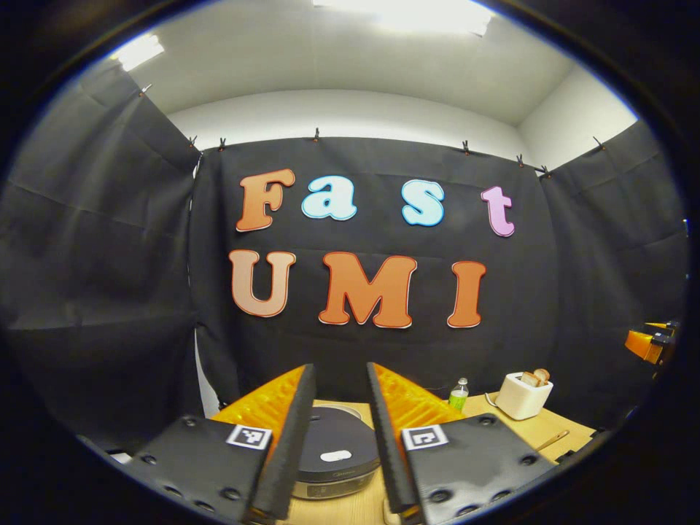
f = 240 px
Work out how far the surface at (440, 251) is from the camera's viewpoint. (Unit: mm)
936 mm
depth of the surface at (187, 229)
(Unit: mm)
956 mm
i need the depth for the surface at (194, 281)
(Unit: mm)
958 mm
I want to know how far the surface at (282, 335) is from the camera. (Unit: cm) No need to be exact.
92 cm
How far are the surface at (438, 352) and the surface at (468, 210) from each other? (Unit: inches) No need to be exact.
29 in
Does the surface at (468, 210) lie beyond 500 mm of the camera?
Yes
